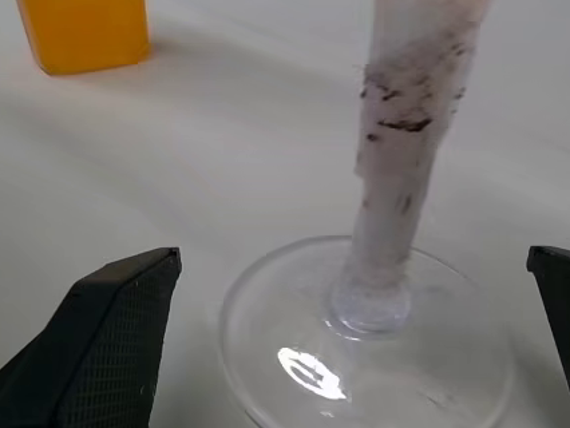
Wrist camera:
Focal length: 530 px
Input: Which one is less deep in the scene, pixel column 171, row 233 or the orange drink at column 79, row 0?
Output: pixel column 171, row 233
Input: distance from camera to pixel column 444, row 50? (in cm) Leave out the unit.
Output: 6.9
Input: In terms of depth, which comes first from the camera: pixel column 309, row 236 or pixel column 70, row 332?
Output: pixel column 70, row 332
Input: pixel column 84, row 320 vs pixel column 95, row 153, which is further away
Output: pixel column 95, row 153
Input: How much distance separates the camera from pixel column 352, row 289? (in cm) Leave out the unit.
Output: 12.0
